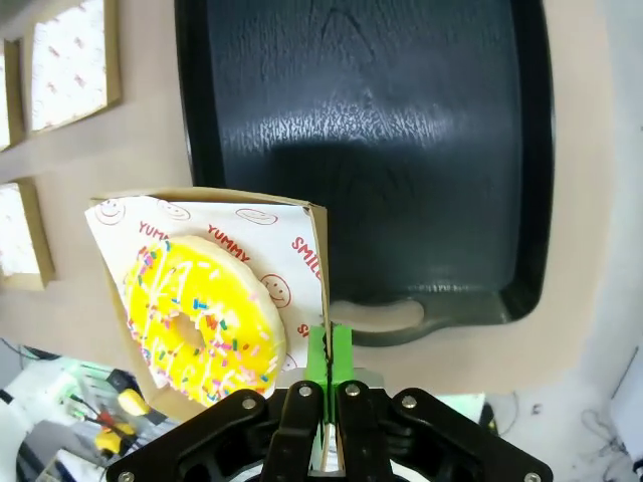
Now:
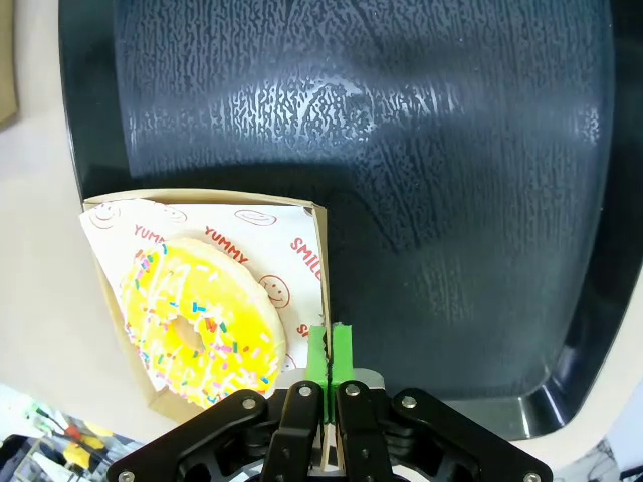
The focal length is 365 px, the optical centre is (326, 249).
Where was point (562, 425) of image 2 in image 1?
[527, 311]
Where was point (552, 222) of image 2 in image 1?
[485, 153]
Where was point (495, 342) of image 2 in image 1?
[463, 242]
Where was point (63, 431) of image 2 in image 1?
[96, 415]
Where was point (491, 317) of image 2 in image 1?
[456, 222]
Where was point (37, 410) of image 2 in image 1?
[71, 396]
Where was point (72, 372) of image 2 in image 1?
hidden
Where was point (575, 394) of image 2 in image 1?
[530, 282]
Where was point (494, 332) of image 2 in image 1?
[461, 234]
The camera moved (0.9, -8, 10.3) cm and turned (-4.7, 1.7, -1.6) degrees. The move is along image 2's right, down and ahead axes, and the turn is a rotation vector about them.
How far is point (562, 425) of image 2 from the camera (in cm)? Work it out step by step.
Same point in image 1: (527, 311)
Lens distortion: too large to triangulate
Depth: about 18.2 cm
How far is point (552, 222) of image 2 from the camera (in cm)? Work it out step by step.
Same point in image 1: (485, 153)
Lens distortion: too large to triangulate
Depth: about 15.4 cm
